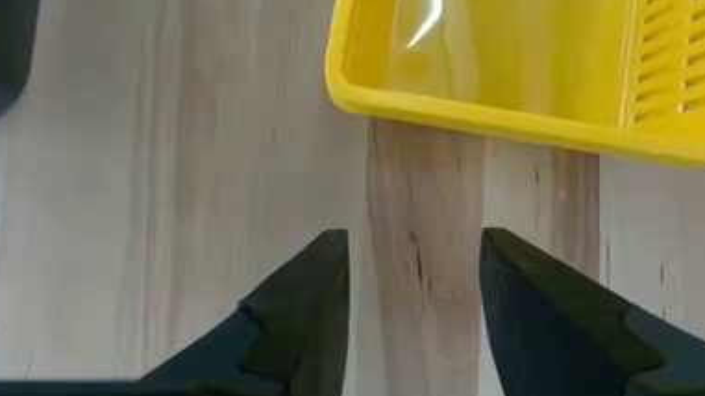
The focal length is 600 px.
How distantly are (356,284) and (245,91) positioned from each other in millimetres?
82

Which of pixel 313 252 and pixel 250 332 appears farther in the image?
pixel 313 252

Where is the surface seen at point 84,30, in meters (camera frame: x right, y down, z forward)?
(-0.102, -0.064, 0.225)

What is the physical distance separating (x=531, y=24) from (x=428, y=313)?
11.5 centimetres

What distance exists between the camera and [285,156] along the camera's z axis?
0.22m

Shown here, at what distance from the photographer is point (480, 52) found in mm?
222

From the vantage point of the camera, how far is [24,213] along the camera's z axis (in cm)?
22.1

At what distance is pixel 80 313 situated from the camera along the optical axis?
0.22 m

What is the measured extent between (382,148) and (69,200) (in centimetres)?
11.6

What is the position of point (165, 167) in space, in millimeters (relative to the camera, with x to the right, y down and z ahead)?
(-69, -12, 222)

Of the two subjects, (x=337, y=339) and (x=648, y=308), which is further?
(x=648, y=308)

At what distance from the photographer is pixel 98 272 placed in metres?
0.22

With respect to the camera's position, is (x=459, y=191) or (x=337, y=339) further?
(x=459, y=191)

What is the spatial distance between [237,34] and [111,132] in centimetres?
5.9

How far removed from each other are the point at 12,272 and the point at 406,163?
0.486ft

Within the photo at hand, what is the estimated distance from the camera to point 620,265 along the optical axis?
0.22 m

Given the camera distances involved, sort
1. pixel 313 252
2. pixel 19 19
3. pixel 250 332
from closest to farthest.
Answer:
pixel 250 332, pixel 313 252, pixel 19 19

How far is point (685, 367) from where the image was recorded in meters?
0.06

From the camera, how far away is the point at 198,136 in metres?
0.22

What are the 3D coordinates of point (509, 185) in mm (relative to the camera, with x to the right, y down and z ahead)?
(59, -5, 222)

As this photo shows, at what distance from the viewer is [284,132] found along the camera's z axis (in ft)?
0.73

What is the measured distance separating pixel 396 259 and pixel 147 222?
0.09 m

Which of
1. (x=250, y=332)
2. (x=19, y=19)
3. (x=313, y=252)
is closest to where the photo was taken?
(x=250, y=332)
